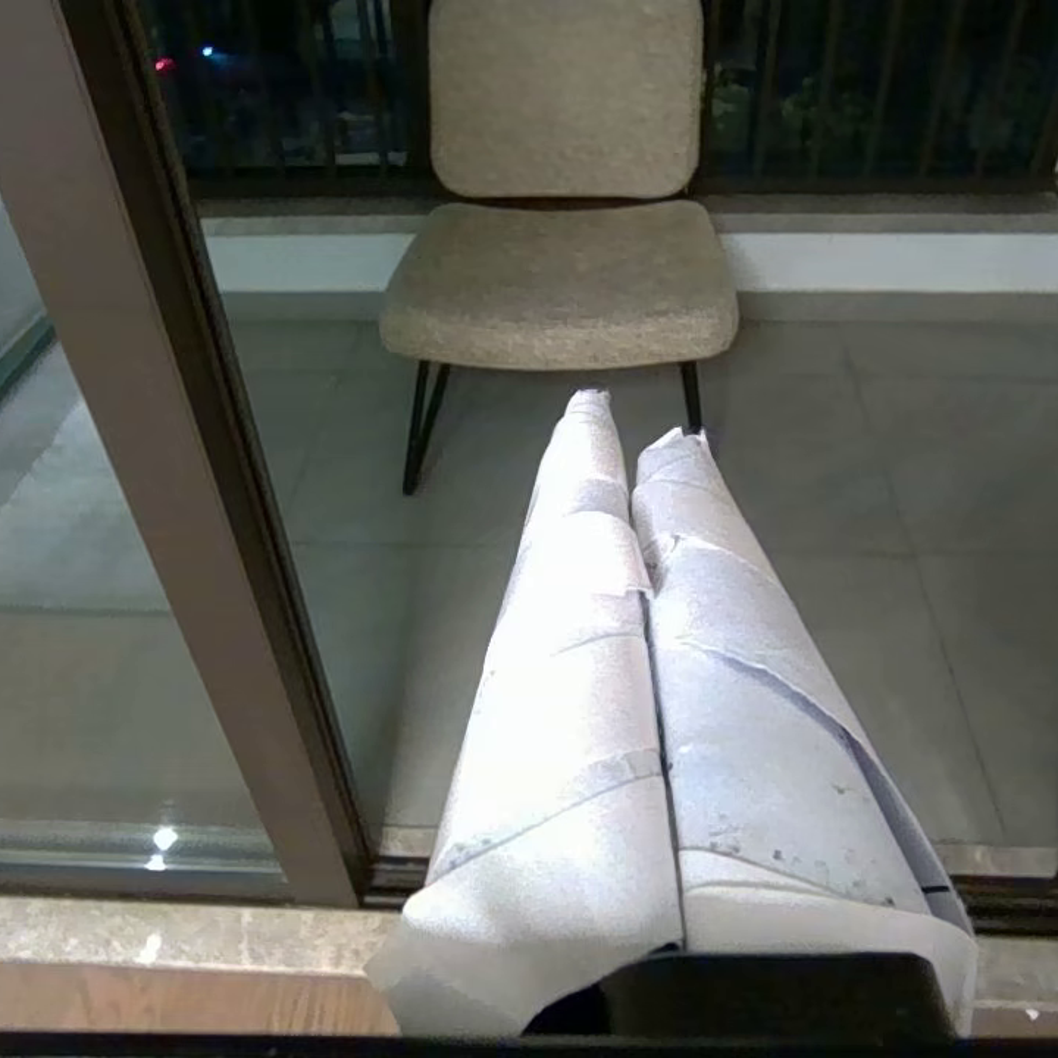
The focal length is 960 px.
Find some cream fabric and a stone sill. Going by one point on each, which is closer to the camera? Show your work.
Cream fabric: pixel (534, 288), depth ≈ 176.9 cm
Stone sill: pixel (750, 215), depth ≈ 223.8 cm
Compare the depths: 176.9 < 223.8
Closer: cream fabric
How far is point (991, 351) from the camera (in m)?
2.164
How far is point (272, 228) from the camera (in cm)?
232.0
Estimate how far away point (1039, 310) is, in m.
2.264
